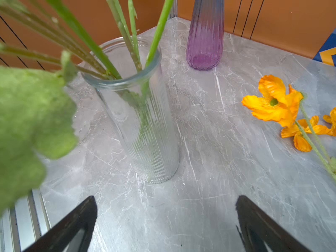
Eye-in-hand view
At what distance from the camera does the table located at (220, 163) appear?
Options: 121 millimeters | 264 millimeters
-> 264 millimeters
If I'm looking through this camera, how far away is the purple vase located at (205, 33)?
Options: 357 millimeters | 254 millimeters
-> 357 millimeters
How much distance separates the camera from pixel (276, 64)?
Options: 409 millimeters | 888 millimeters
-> 409 millimeters
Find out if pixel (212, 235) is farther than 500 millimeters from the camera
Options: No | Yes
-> No
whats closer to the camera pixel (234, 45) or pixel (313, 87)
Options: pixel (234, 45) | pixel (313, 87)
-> pixel (313, 87)
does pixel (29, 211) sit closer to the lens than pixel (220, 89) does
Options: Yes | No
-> Yes
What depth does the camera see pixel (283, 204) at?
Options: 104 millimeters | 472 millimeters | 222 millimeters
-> 222 millimeters
